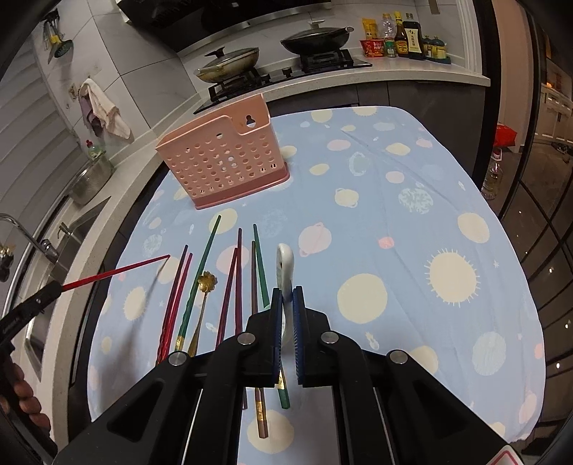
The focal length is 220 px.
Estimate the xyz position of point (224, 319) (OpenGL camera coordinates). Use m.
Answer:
(-0.073, -0.090, -0.234)

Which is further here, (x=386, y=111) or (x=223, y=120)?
(x=386, y=111)

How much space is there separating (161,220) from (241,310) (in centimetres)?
28.4

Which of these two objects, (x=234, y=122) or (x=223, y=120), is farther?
(x=234, y=122)

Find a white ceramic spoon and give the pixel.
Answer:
[285, 263]

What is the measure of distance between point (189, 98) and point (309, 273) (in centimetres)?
127.6

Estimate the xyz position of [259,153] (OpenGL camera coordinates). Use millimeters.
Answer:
(-43, 134, -320)

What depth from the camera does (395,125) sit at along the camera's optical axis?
397 millimetres

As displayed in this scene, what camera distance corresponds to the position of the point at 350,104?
671 millimetres

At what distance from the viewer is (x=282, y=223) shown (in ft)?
0.99

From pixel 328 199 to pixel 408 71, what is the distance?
68.5cm

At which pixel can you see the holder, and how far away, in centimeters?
(222, 161), 31.8 centimeters

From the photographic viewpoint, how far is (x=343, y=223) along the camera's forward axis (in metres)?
0.27

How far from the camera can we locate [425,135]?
1.149 ft

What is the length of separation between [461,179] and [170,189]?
60.2cm

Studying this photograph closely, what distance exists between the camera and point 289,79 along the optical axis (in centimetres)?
67.4

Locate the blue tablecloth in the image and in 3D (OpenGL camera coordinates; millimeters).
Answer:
[394, 233], at (127, 9, -243)

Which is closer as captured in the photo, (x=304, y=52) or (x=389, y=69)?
(x=389, y=69)

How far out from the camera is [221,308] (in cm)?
24.7

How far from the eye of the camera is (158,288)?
29.6 centimetres

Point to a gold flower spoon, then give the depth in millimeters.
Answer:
(207, 283), 266 millimeters
